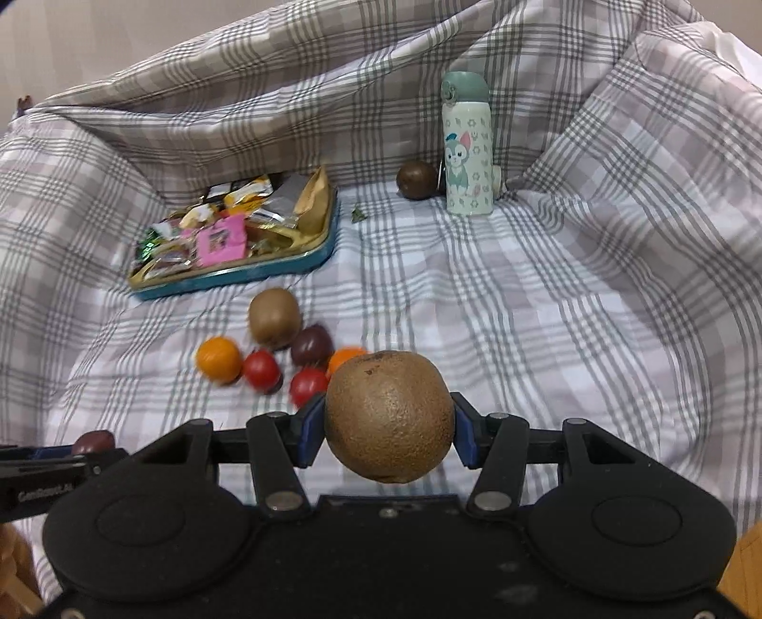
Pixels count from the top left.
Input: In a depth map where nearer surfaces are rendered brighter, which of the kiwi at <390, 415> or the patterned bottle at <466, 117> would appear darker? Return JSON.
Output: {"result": "the patterned bottle"}
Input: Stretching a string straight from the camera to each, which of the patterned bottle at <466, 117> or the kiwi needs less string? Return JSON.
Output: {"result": "the kiwi"}
